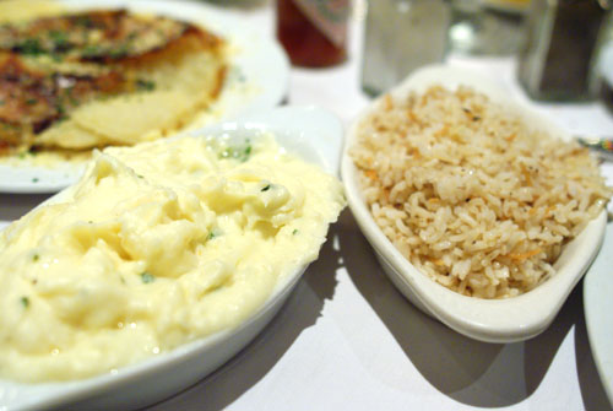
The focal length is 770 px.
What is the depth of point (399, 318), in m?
0.406
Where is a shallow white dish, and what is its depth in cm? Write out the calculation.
Pixel: (449, 301)
Opposite edges: (392, 90), (527, 338)
Apparent size = √((527 − 392)² + (338 − 90)²) = 282 px
True size ≈ 13.0 cm
Depth = focal length × true size ÷ apparent size = 770 × 13.0 ÷ 282 = 35.5 cm
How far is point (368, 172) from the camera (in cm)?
42.9
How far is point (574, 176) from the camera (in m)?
0.424
